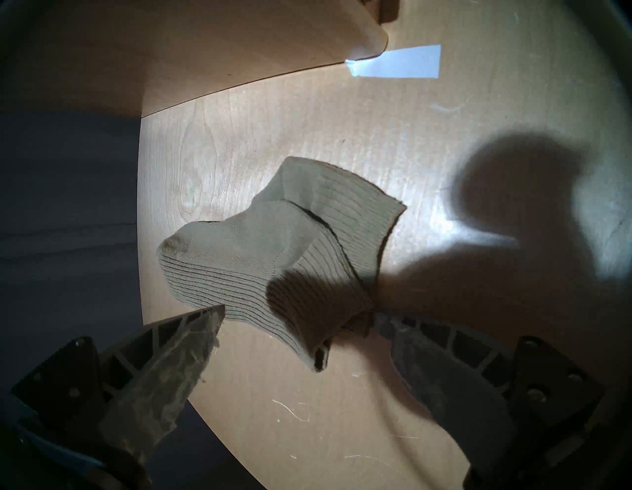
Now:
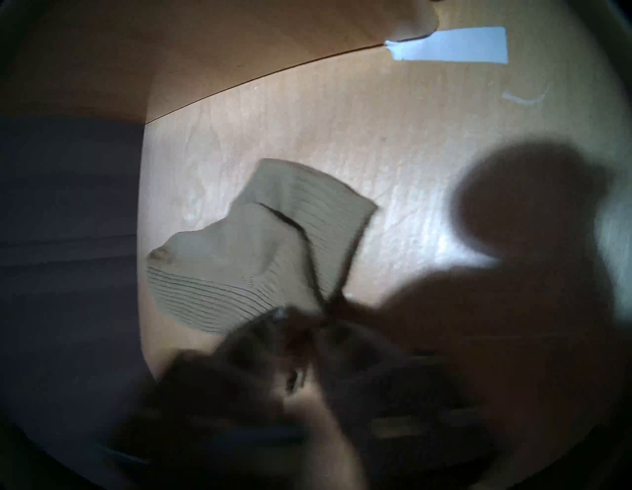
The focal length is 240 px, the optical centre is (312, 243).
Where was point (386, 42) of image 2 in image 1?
[346, 60]
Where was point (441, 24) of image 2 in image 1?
[389, 45]
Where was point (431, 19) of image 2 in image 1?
[380, 43]
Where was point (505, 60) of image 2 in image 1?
[436, 75]
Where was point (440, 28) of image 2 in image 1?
[388, 48]
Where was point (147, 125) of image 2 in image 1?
[143, 118]
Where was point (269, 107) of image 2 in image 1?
[255, 109]
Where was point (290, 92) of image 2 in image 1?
[271, 98]
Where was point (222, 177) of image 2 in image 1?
[216, 168]
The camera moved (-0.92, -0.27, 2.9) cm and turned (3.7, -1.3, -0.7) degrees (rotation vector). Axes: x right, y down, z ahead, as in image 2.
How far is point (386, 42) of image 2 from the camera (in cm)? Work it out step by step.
Same point in image 1: (346, 60)
Lens distortion: too large to triangulate
Depth ≈ 8.1 cm
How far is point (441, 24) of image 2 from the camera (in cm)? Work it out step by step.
Same point in image 1: (389, 45)
Lens distortion: too large to triangulate
Depth ≈ 6.9 cm
